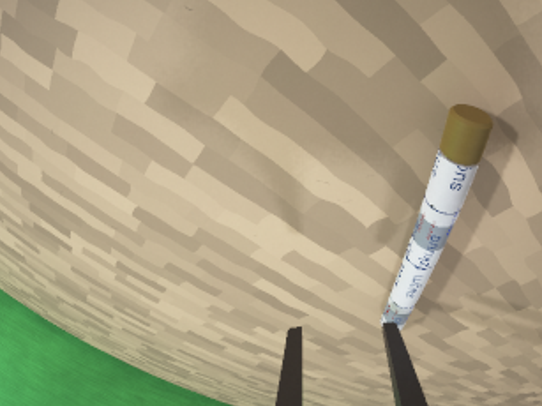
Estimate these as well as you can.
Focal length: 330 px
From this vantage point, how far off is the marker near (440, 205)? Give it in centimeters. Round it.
~10cm
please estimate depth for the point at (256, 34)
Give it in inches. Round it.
~3in
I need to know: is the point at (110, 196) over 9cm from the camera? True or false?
True
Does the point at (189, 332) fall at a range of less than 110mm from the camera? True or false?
False
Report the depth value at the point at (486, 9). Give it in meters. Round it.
~0.06m
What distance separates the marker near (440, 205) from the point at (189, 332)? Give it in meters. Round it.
~0.23m
